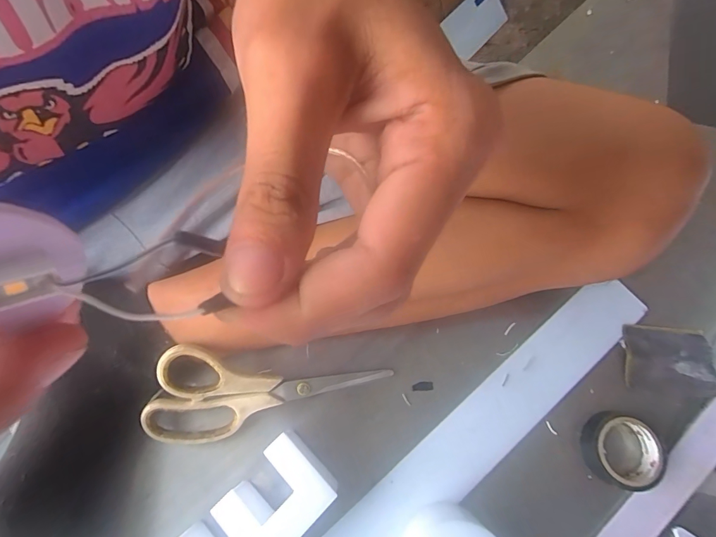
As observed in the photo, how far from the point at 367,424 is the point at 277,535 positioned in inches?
3.88

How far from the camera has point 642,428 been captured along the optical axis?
0.307m

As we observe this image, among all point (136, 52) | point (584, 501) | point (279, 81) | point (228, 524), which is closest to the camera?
point (279, 81)

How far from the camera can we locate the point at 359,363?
334 millimetres

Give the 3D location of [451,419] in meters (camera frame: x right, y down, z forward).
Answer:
(0.075, 0.121, 0.322)

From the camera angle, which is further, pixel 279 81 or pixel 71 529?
pixel 71 529

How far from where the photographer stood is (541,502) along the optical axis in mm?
303

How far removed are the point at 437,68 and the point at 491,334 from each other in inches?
11.40

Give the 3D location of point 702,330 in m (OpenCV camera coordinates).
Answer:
(0.292, 0.053, 0.340)

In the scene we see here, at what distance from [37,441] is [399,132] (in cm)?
30.9

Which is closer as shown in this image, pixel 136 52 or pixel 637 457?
pixel 136 52

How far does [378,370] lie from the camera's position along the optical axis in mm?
332

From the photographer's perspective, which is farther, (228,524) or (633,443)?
(633,443)

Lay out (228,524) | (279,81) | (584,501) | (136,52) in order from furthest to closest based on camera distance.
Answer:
(584,501) → (228,524) → (136,52) → (279,81)

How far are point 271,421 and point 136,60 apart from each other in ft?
0.894

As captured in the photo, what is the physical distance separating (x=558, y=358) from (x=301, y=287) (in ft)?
1.009

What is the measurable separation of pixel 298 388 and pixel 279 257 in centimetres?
24.7

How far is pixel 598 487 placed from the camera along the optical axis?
0.300 metres

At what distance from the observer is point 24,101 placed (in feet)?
0.666

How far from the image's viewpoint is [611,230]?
24.5 cm

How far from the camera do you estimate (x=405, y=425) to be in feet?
1.056

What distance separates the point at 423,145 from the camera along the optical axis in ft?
0.302

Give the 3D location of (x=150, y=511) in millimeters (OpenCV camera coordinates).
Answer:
(-156, 183, 302)
